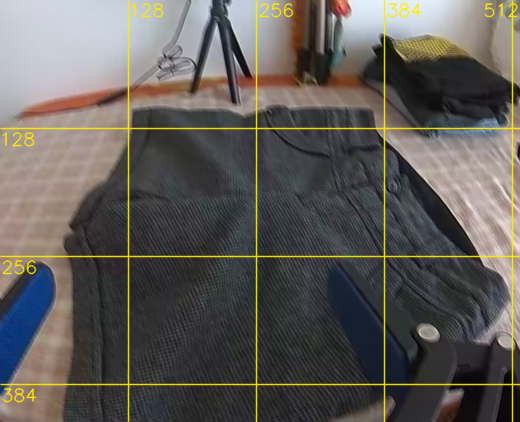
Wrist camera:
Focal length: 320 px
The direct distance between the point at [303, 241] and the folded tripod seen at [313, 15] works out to 46.8 cm.
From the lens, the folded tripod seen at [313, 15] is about 53.3 cm away.
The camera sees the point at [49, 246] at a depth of 30.0 cm.
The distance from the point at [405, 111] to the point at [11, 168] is 67.9 cm.
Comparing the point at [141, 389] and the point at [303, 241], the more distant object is the point at [303, 241].
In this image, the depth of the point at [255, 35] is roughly 59.5 cm.
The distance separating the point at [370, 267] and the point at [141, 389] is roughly 21.8 cm.
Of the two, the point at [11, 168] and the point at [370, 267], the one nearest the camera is the point at [370, 267].
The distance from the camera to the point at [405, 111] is 51.9 cm.
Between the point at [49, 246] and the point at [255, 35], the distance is 54.9 cm.
